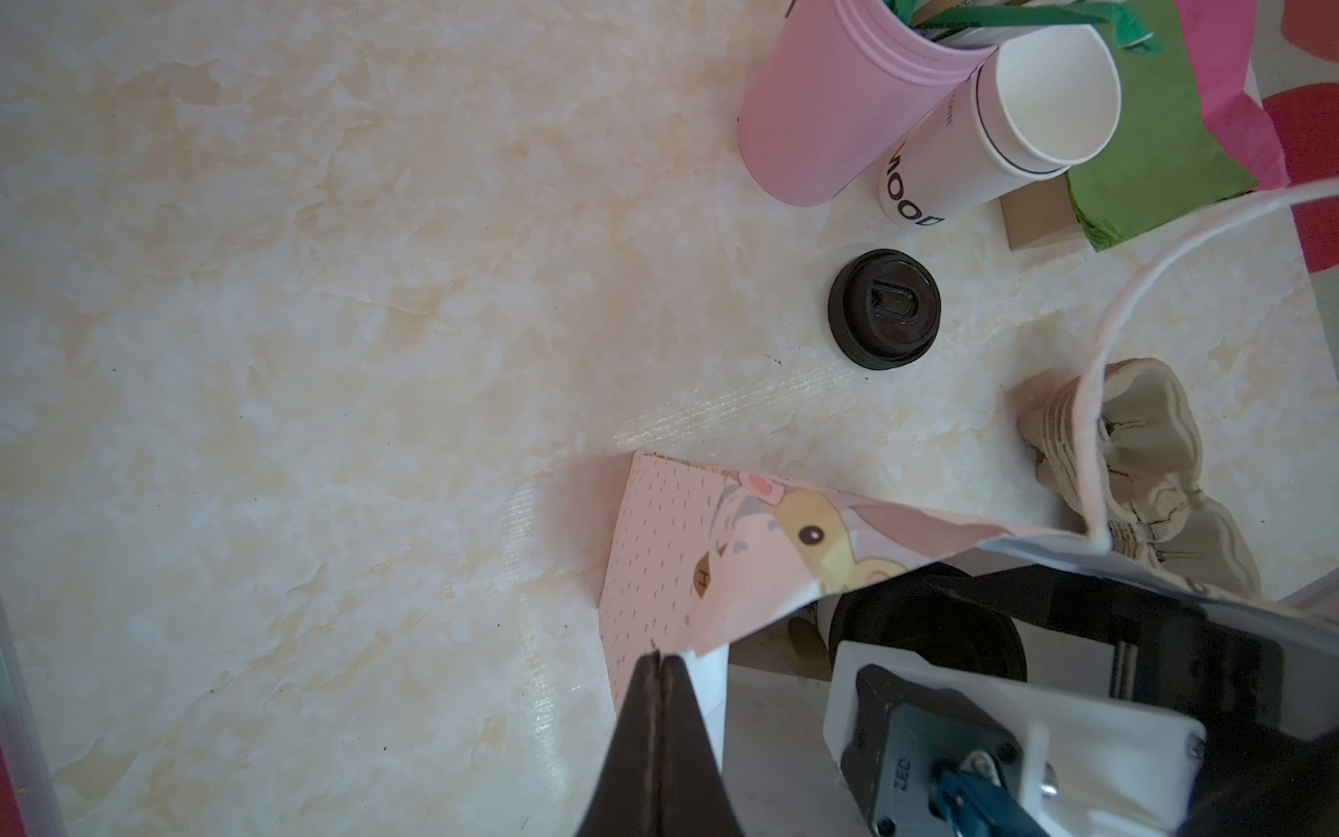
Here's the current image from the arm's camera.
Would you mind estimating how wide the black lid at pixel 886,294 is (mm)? 89 mm
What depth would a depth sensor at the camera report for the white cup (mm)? 275 mm
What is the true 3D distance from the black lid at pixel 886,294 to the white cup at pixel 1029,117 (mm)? 125 mm
